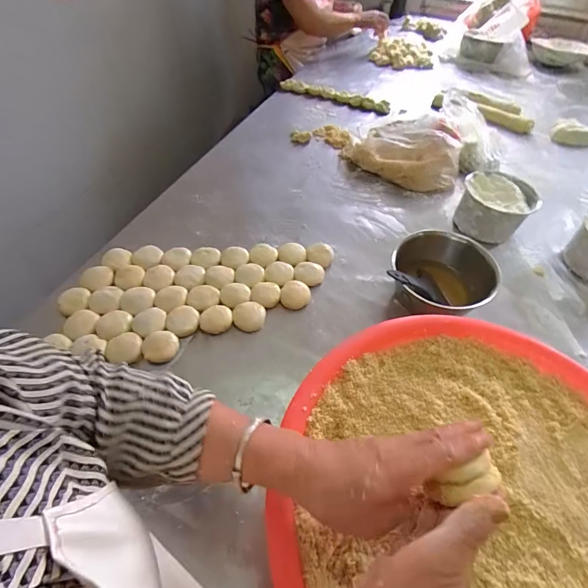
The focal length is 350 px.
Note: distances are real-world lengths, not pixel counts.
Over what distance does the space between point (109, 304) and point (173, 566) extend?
1.391 feet

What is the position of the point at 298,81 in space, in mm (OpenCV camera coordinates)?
(14, -677, 1122)

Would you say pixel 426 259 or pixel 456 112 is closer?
pixel 426 259

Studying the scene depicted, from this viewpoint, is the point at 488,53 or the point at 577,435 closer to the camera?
the point at 577,435

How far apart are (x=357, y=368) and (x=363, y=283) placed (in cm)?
28.6

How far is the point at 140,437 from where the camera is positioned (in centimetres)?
30.7

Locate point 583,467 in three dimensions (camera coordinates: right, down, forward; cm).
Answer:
(31.2, 18.7, 38.0)

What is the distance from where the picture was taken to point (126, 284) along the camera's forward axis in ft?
2.157

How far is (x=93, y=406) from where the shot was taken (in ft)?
0.996

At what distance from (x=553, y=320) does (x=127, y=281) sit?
0.777 m

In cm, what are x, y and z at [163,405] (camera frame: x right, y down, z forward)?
(-11.7, 10.0, 31.6)

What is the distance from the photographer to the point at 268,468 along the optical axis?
28.7 cm

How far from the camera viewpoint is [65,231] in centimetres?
132.3

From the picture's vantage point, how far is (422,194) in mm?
864

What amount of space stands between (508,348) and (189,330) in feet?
1.568

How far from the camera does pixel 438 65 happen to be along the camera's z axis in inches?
49.12

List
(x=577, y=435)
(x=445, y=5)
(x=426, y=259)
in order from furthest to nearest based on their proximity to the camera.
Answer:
(x=445, y=5)
(x=426, y=259)
(x=577, y=435)

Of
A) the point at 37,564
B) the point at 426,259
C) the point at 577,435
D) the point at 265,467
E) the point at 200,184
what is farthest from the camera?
the point at 200,184

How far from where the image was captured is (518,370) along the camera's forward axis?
44.7cm

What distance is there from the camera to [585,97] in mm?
1143

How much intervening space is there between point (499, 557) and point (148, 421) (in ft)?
1.156

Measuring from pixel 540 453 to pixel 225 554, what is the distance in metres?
0.387

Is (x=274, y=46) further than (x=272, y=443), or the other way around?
(x=274, y=46)
